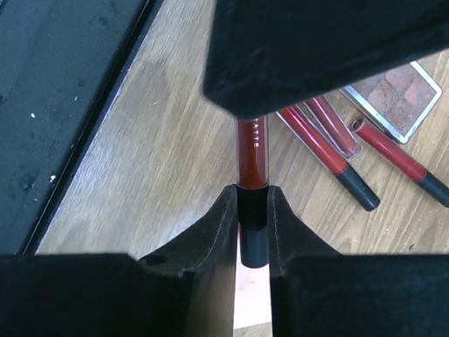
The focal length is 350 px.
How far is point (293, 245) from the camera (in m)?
0.08
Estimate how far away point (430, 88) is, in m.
0.25
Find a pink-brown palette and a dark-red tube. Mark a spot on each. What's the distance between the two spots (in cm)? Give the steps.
Pink-brown palette: pixel (395, 98), depth ≈ 24.2 cm
Dark-red tube: pixel (254, 151), depth ≈ 13.3 cm
Offset across the image ≈ 10.2 cm
Depth offset = 24.2 - 13.3 = 10.9 cm
Total distance = √(offset across the image² + depth offset²) = √(10.2² + 10.9²) = 14.9 cm
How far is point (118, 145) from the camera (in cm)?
20.4
